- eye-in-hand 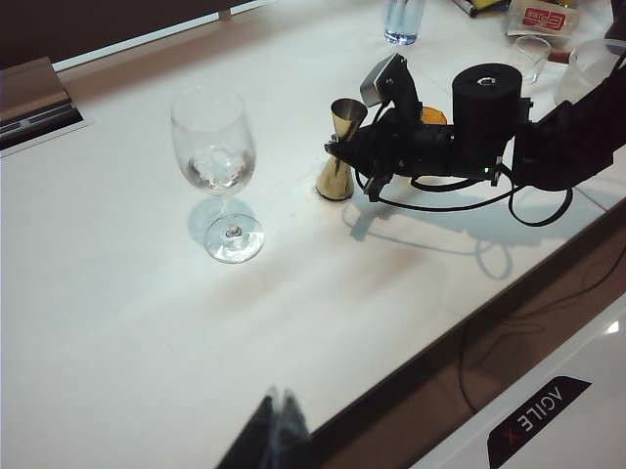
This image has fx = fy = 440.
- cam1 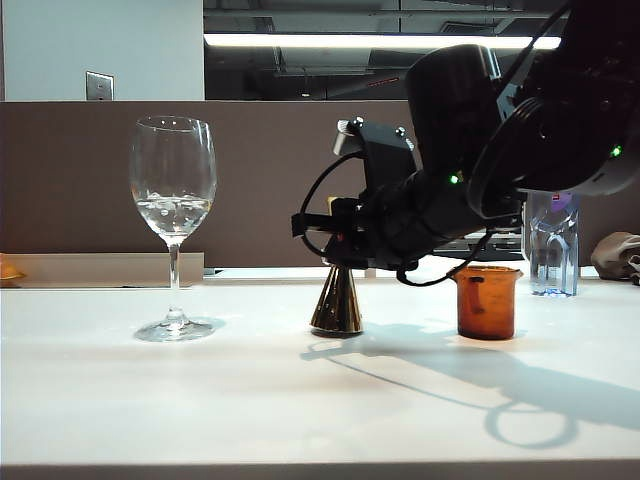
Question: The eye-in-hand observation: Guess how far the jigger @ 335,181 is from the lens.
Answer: about 58.8 cm

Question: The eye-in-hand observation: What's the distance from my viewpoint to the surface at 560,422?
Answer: about 42.3 cm

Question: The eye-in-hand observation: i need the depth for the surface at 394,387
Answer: about 92.4 cm

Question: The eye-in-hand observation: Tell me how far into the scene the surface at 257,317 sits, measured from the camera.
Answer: about 50.1 cm

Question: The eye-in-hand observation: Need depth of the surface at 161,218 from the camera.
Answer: about 57.6 cm

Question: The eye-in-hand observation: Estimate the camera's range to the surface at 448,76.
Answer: about 77.3 cm

